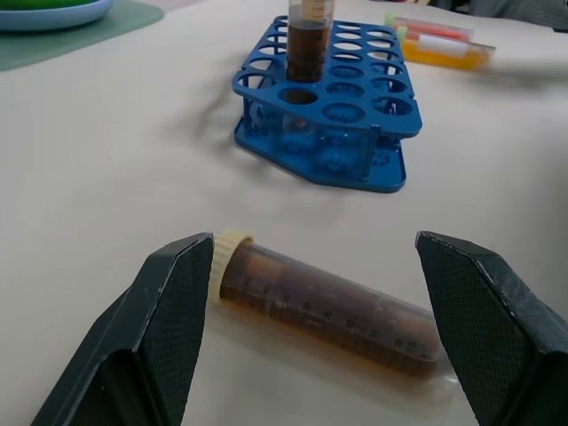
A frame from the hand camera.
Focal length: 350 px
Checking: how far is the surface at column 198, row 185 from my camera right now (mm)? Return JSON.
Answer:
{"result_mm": 232}
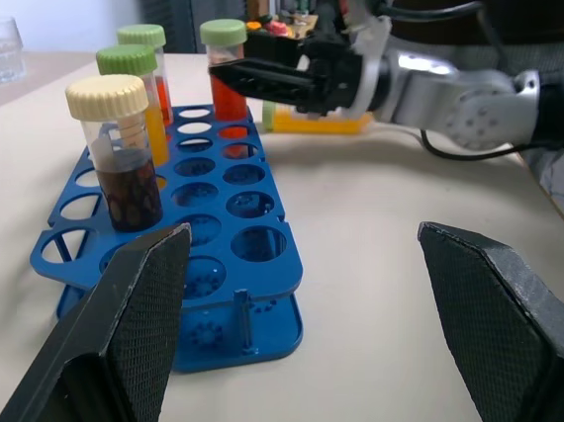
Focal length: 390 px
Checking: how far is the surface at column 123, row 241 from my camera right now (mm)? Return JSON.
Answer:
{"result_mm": 197}
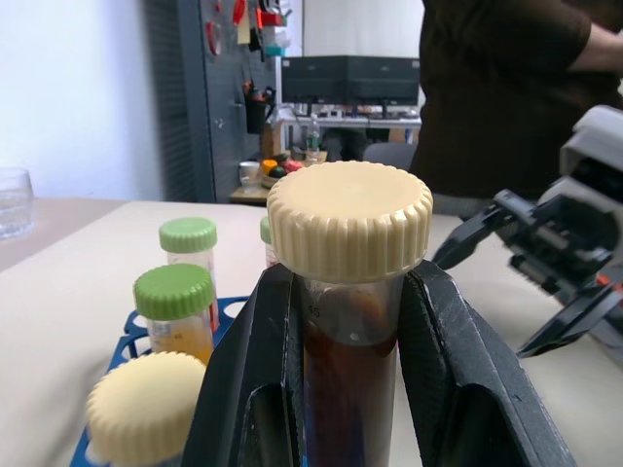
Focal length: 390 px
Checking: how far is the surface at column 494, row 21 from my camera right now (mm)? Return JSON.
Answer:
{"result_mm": 542}
